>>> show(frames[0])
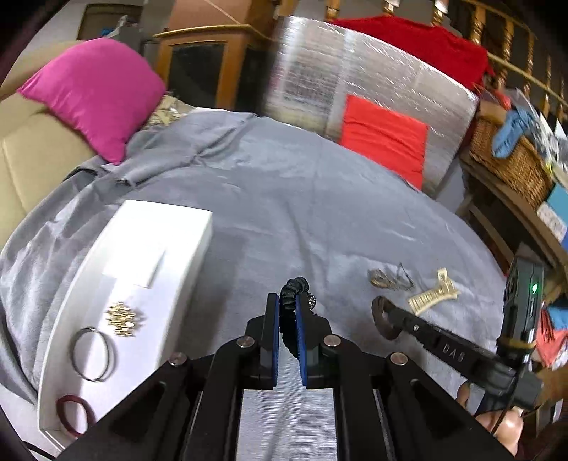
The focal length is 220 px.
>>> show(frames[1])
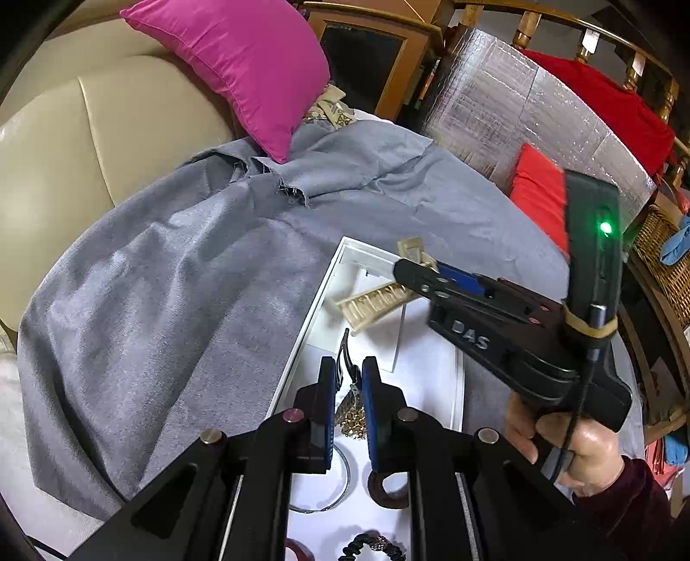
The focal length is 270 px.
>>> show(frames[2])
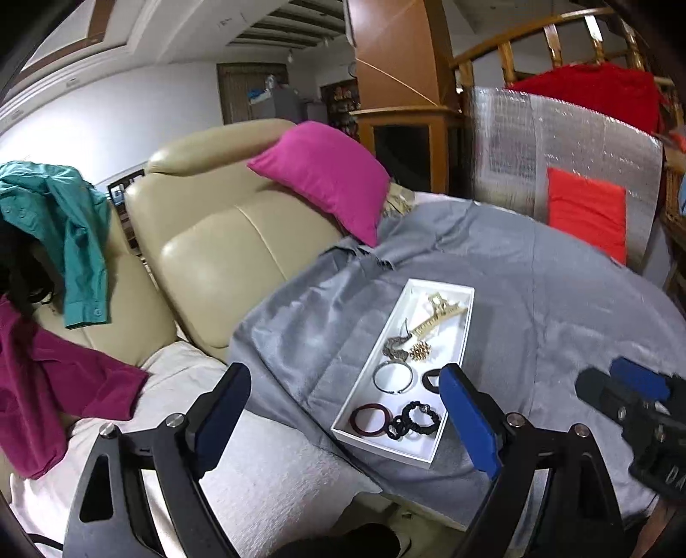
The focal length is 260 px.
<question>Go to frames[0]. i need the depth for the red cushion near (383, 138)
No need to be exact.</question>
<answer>Around 750 mm</answer>
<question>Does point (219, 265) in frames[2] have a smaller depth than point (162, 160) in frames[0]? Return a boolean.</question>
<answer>False</answer>
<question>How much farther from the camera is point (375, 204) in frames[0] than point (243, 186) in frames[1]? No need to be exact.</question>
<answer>215 mm</answer>
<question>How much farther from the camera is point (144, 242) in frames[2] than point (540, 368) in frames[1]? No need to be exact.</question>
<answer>462 mm</answer>
